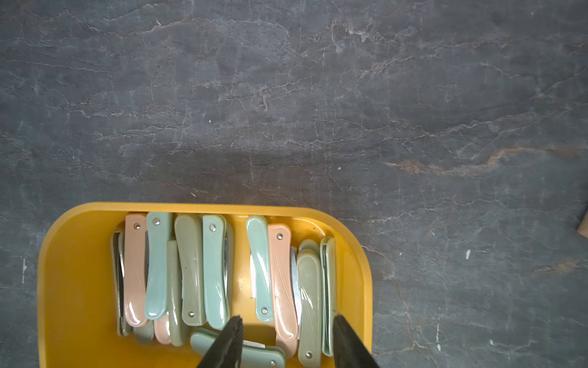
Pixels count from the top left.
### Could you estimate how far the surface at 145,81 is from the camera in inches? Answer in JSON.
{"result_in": 8.4}

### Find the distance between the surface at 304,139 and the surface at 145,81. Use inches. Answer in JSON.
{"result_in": 6.9}

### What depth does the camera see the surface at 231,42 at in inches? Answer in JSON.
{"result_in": 8.1}

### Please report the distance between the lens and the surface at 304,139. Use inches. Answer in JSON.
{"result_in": 8.0}

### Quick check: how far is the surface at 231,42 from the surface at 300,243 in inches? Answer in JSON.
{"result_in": 7.7}

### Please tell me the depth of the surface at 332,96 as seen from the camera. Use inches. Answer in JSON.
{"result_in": 7.9}

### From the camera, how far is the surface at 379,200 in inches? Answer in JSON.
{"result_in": 7.9}

